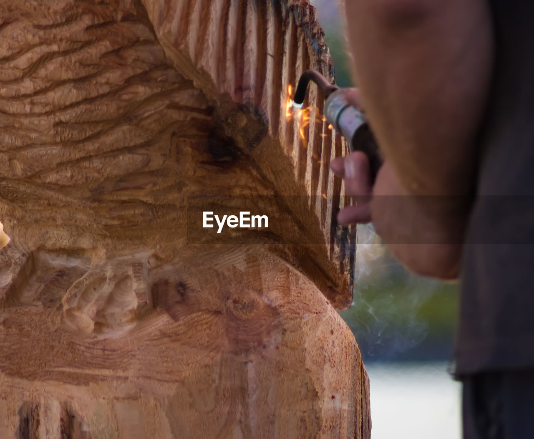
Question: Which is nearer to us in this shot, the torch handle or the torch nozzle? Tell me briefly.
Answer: Pretty sure it's the torch handle.

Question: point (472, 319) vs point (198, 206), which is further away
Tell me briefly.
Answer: Point (198, 206), I'd say.

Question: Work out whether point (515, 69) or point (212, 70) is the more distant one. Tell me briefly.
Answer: Point (212, 70) sits farther back.

